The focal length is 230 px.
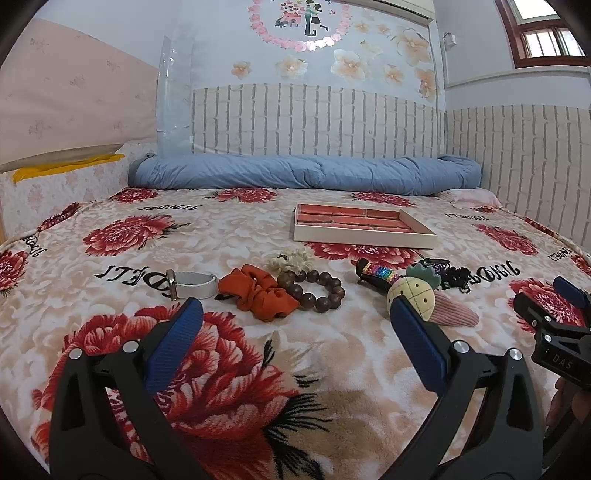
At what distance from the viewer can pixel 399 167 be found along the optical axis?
107.4 centimetres

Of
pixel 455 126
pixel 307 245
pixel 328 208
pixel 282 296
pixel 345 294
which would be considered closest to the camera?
pixel 282 296

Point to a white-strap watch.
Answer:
(192, 284)

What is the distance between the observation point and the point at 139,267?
326 mm

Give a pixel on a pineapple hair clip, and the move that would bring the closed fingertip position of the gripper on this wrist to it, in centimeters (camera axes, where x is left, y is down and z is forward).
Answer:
(417, 295), offset (-13.6, 3.3, 9.1)

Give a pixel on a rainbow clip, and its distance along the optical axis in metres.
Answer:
(377, 275), 0.295 metres

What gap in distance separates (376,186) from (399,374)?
38.89 inches

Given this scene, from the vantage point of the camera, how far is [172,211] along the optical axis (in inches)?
25.04

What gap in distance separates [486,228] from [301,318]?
795 mm

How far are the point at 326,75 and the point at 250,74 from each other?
488mm

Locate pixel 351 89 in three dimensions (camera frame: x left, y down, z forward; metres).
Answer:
(-0.365, -0.953, 1.249)

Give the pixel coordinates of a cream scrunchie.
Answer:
(292, 259)

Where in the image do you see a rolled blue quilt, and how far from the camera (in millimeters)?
(303, 174), 1018 millimeters

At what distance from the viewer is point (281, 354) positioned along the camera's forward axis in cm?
19.7

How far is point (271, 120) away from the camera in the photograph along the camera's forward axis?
1.307m

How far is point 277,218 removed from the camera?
0.617 meters

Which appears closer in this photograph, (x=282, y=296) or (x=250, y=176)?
(x=282, y=296)

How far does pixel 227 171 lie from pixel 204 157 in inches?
7.34

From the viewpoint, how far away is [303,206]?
67.6 centimetres

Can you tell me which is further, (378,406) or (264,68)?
(264,68)

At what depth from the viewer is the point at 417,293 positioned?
22.3 cm

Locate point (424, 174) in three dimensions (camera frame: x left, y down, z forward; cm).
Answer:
(-67.1, -31.3, 102.2)

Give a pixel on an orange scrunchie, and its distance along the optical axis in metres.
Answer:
(255, 292), 0.253 metres
